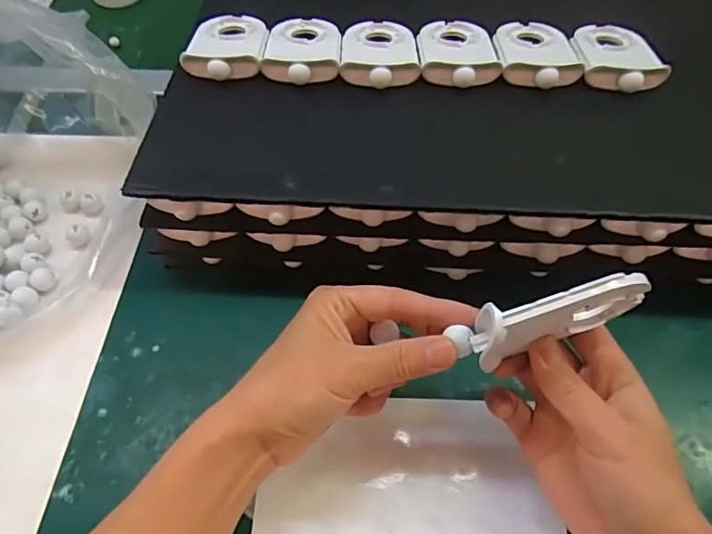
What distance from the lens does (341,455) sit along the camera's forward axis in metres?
0.310

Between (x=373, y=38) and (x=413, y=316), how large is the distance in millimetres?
259

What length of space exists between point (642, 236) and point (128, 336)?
1.150 ft

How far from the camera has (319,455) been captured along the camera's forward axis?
31.1cm

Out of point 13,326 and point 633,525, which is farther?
point 13,326

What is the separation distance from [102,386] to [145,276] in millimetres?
90

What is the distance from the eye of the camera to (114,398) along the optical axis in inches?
13.08

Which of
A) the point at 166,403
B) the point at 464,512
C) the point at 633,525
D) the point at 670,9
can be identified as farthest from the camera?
the point at 670,9

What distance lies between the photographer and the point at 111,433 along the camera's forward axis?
12.55 inches

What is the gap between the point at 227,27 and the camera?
42.6 cm

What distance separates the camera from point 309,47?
1.304 ft

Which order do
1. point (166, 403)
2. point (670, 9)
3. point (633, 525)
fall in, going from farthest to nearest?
1. point (670, 9)
2. point (166, 403)
3. point (633, 525)

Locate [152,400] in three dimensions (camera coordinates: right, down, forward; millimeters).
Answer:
(-131, 86, 332)

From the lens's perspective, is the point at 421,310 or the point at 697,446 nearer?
the point at 421,310

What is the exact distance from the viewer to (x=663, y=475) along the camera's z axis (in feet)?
0.750

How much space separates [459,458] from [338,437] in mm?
74

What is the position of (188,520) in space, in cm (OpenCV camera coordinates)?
(-7.7, 11.7, 23.6)

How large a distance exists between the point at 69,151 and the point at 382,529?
422 millimetres

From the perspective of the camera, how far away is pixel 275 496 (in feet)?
0.970

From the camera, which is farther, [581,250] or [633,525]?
[581,250]

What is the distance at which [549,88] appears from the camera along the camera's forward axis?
14.99 inches

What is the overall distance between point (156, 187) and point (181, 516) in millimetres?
196

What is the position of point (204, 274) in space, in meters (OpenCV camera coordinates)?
(-0.116, 0.006, 0.393)
